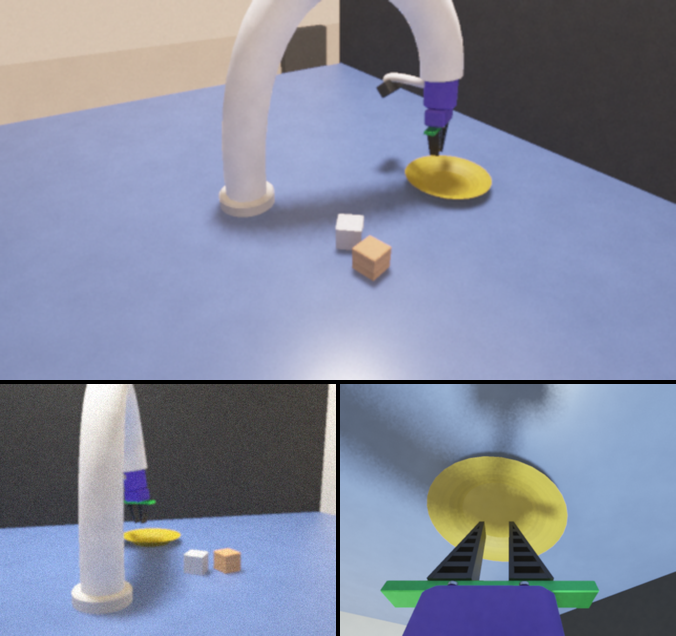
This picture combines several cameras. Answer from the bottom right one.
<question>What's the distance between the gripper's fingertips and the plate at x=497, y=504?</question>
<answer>5.1 centimeters.</answer>
